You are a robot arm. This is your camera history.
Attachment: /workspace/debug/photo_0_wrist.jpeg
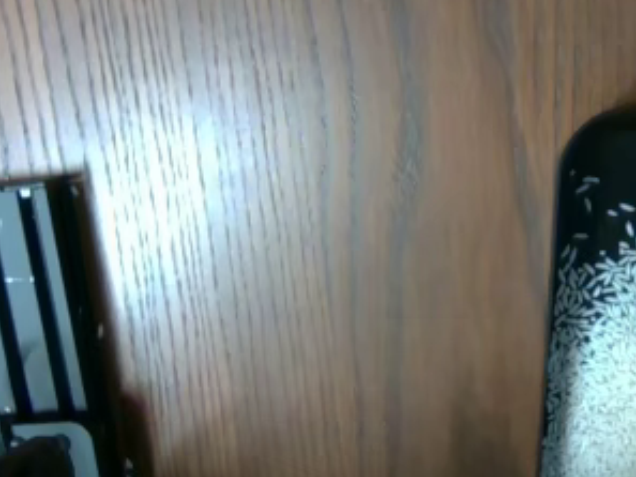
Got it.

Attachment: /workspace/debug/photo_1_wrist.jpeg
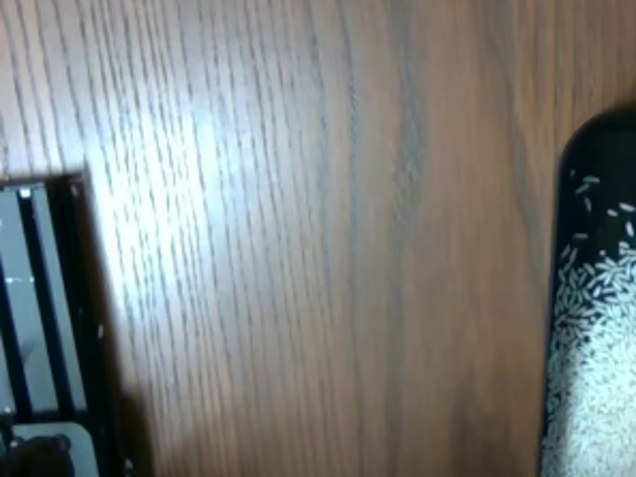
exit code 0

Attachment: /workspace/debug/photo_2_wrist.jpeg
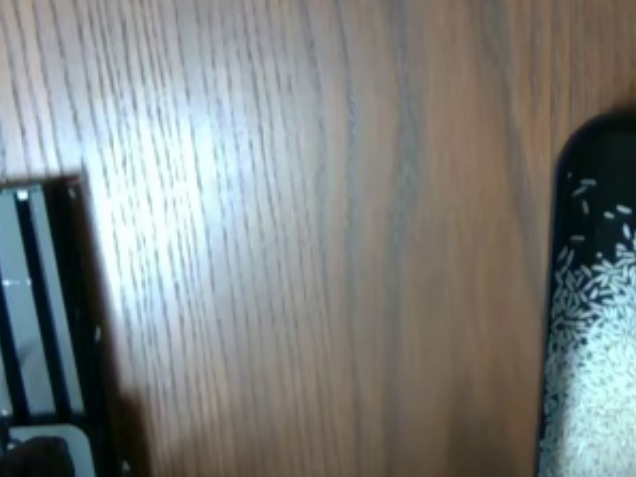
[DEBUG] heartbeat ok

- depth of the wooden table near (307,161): 305 mm.
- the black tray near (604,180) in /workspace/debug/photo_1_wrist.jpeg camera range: 281 mm.
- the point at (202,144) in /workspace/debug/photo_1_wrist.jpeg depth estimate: 311 mm.
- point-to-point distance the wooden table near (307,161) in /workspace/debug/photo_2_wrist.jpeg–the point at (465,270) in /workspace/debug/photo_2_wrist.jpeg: 84 mm.
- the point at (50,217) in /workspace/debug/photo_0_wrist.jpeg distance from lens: 311 mm.
